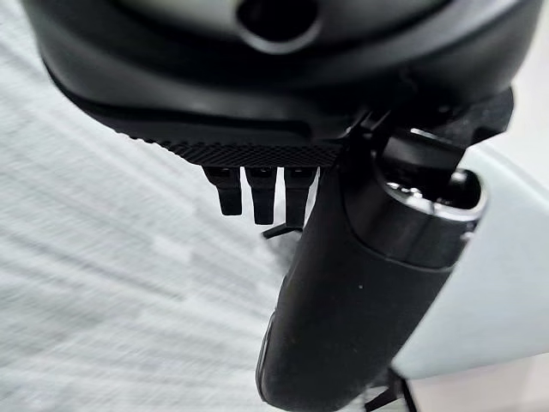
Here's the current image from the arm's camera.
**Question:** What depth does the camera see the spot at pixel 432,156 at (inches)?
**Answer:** 2.4 in.

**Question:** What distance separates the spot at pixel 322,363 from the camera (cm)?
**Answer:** 8.5 cm.

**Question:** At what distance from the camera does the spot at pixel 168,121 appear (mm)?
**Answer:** 58 mm.

